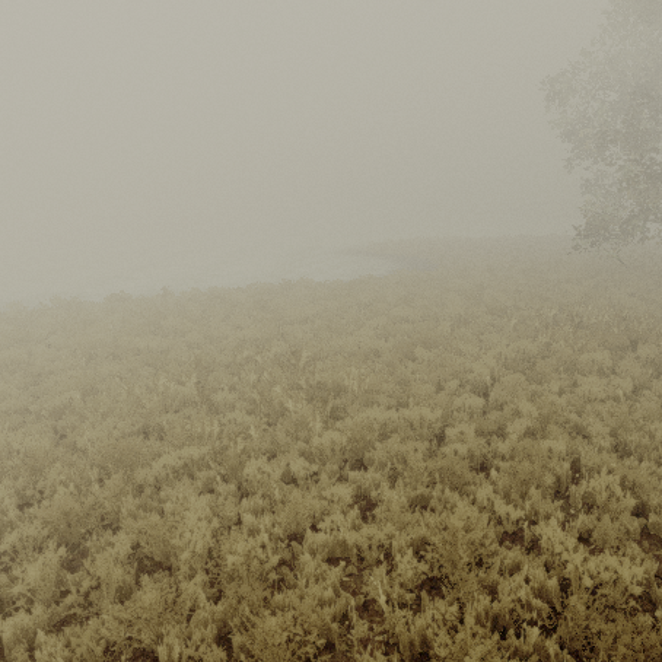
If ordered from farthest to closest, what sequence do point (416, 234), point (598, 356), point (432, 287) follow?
point (416, 234) > point (432, 287) > point (598, 356)

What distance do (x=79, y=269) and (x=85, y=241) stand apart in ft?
97.3

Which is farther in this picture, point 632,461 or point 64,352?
point 64,352

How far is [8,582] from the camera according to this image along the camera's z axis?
5.58 m

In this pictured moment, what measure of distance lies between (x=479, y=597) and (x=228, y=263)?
32.2m

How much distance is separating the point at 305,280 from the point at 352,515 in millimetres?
16490

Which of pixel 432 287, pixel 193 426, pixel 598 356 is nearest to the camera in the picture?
pixel 193 426

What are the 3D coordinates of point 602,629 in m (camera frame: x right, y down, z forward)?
(2.60, 2.83, 4.25)

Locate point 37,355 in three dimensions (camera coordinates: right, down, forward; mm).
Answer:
(-7425, 585, 12929)

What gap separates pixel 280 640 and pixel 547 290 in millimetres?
17276

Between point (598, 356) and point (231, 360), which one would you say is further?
point (231, 360)

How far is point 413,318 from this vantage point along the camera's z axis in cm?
1517

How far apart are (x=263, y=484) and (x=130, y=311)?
43.1 feet

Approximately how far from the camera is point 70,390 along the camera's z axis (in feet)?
34.1

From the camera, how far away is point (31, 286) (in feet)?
91.7

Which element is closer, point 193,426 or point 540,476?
point 540,476

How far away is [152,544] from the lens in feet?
19.2

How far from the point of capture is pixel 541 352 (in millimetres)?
11187

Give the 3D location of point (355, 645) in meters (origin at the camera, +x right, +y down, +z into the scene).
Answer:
(0.26, 2.99, 4.53)

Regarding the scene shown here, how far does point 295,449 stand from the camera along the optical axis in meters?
7.62
